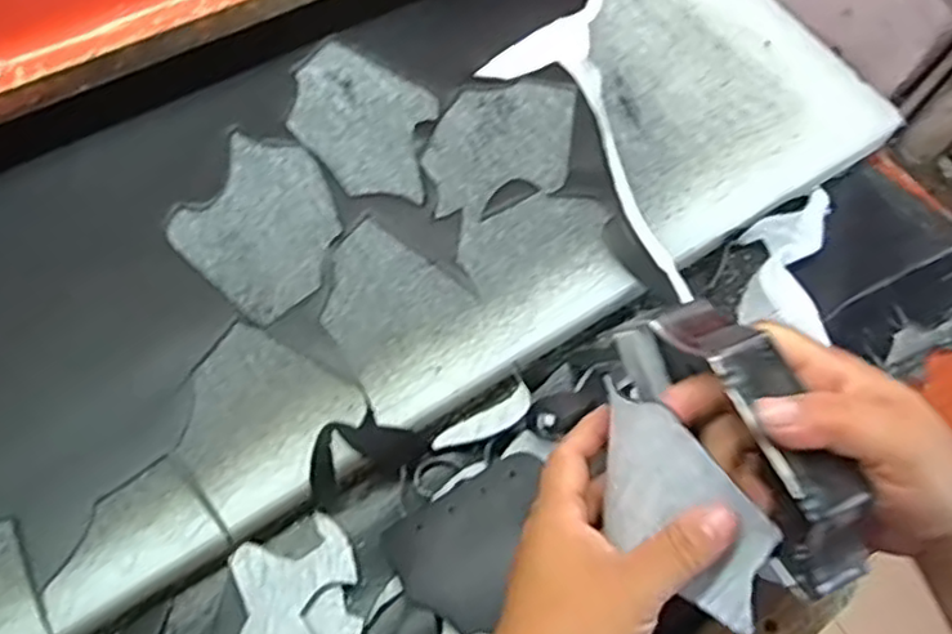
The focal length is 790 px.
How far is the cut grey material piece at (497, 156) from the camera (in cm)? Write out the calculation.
Edge pixels: (423, 151), (570, 151)
True size ~ 10.6 cm
Size in pixels = 570 - 423 = 147 px
Distance = focal length * true size / size in pixels = 790 * 10.6 / 147 = 57.0 cm
